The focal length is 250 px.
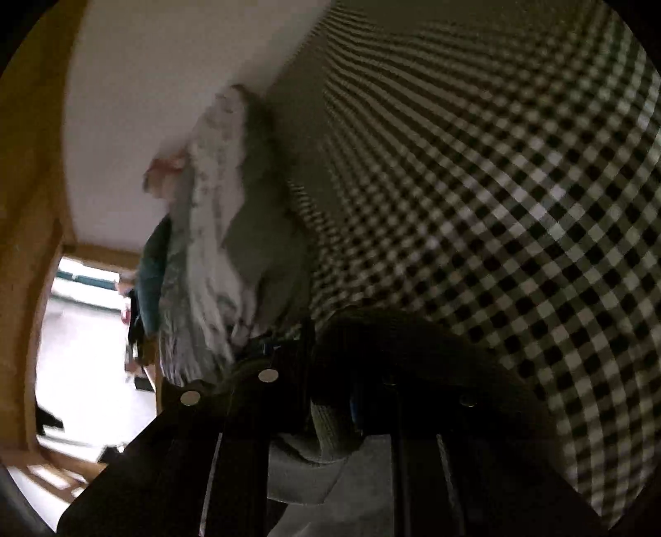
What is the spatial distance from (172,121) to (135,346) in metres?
1.136

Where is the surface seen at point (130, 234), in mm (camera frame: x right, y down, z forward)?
(-1064, -188, 1041)

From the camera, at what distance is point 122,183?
31.82 inches

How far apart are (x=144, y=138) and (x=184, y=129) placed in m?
0.185

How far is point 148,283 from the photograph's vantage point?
800 mm

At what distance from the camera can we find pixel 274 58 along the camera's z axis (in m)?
0.603

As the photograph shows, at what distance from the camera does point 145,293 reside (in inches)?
31.26

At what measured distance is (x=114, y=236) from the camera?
1014 millimetres

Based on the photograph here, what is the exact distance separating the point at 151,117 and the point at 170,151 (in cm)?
17.8

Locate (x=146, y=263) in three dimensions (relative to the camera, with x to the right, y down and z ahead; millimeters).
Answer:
(-718, -23, 804)

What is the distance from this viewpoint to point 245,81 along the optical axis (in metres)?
0.656

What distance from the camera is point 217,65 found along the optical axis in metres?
0.577

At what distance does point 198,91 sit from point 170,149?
27.0cm

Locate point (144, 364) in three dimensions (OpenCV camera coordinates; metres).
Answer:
(-1.004, 0.512, 1.037)

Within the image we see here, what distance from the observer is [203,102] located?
2.206ft

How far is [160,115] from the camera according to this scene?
65.2 cm
